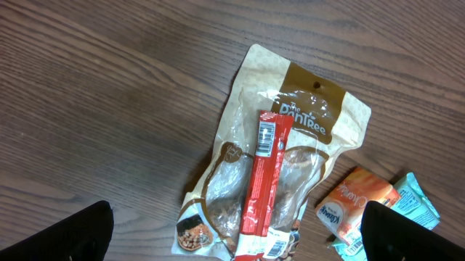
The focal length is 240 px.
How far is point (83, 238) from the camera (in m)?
0.077
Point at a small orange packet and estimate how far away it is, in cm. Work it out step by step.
Location: (364, 188)
Opposite edges: (330, 229), (382, 179)
Size in pixels = √((382 − 330)² + (229 − 179)²) = 72 px
Real size ≈ 7.6 cm
Distance from the camera = focal length × real size / size in pixels = 240 × 7.6 / 72 = 25.3 cm
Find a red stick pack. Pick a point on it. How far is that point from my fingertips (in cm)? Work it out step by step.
Where the fingertips would meet: at (231, 214), depth ≈ 9.5 cm
Red stick pack: at (275, 126), depth ≈ 22.1 cm
Ahead = object depth − fingertip depth = 22.1 − 9.5 = 12.6 cm
Right of the fingertips ≈ 4.0 cm
Down from the fingertips ≈ -3.8 cm
Total distance = √(ahead² + right² + down²) = √(12.6² + 4.0² + (-3.8)²) = 13.8 cm
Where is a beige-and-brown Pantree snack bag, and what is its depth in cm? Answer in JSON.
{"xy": [277, 88], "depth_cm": 23.0}
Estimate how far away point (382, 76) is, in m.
0.261
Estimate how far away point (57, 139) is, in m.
0.230
